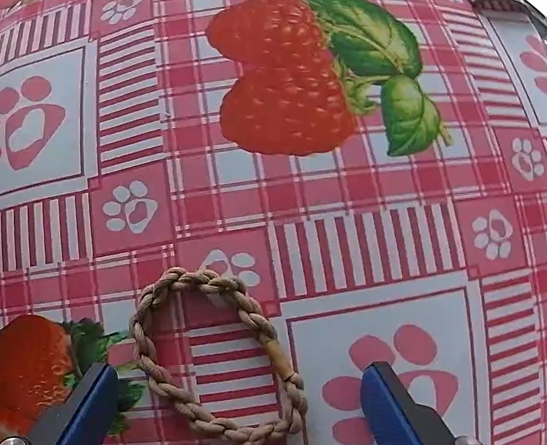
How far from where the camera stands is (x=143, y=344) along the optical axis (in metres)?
0.11

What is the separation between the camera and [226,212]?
12.4cm

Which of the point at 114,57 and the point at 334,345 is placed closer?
the point at 334,345

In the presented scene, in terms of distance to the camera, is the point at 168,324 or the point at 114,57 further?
the point at 114,57

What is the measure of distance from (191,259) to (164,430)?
0.188ft

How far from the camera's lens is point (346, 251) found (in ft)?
0.41

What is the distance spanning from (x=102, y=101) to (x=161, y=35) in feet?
0.12

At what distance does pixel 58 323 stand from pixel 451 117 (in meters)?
0.16

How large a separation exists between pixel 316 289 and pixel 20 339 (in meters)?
0.11

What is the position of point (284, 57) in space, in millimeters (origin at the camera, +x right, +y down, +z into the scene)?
(5, -63, 138)

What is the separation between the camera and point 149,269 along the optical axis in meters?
0.12

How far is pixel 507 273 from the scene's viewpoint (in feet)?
0.41

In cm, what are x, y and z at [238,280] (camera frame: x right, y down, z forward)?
(-1.1, 1.8, 11.8)

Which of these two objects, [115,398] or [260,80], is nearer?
[115,398]

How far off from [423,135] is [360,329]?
7.3cm

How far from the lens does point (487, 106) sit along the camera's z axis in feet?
0.45

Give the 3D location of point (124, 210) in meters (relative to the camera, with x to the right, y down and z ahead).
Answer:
(-0.050, -0.005, 0.124)

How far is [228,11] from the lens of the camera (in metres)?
0.14

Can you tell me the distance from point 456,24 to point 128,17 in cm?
14.5

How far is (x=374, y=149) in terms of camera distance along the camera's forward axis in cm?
13.1

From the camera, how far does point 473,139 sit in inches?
5.29
